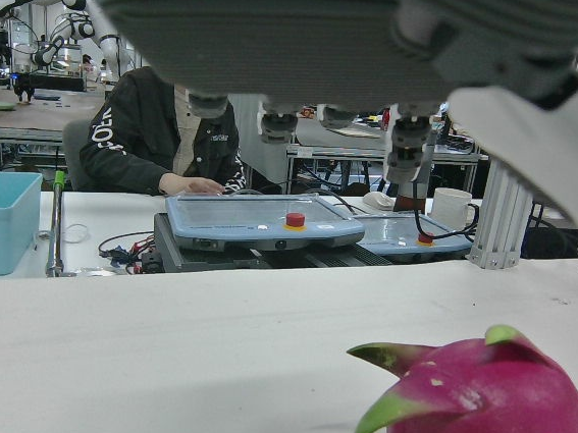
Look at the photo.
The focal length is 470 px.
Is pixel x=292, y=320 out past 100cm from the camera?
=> No.
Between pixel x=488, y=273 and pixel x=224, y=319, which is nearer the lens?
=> Pixel x=224, y=319.
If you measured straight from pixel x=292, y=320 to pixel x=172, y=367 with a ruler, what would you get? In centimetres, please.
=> 13.5cm.
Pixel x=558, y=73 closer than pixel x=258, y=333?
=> Yes.
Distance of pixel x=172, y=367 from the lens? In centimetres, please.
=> 38.3cm.
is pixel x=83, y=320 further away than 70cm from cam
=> No.
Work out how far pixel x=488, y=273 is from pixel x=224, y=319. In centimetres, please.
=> 39.2cm.
